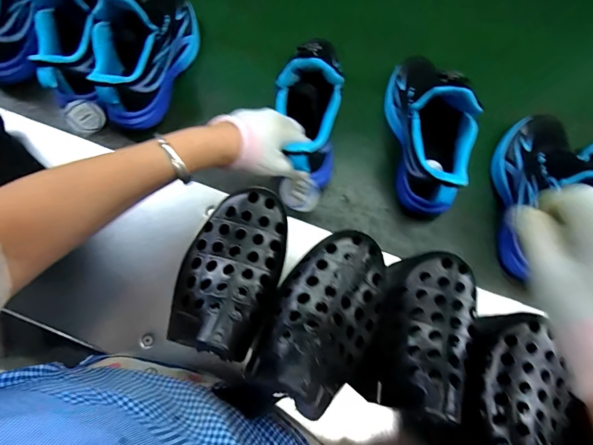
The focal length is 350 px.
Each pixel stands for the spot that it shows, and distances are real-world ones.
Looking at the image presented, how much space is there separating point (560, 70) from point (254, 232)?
1.014m

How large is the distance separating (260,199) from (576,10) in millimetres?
936

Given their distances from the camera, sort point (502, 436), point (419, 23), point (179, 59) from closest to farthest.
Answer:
point (502, 436)
point (179, 59)
point (419, 23)

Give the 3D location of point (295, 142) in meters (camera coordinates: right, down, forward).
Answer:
(-0.001, -0.092, 0.403)

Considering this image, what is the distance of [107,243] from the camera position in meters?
0.457

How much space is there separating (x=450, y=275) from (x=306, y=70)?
29.4 centimetres

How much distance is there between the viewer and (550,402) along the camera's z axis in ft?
0.956

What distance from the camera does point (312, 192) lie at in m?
0.454

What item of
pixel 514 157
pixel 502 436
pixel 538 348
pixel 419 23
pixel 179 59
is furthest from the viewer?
pixel 419 23

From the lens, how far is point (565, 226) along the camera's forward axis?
0.680ft

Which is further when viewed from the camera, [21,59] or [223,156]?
[21,59]

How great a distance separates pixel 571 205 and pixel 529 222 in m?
0.025

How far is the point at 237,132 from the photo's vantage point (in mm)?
345

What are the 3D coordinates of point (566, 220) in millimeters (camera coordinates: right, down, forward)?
(160, -1, 208)

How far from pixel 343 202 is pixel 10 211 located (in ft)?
1.189

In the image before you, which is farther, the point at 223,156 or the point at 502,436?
the point at 223,156

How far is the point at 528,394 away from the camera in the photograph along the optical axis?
0.946 feet

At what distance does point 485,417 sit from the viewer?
0.955 feet

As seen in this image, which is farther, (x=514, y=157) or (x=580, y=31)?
(x=580, y=31)

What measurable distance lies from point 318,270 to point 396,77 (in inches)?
14.40

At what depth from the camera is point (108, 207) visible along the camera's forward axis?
12.35 inches

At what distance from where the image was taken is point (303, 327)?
24.8 cm

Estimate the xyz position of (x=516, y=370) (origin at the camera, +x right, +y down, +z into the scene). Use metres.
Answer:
(0.186, 0.125, 0.297)
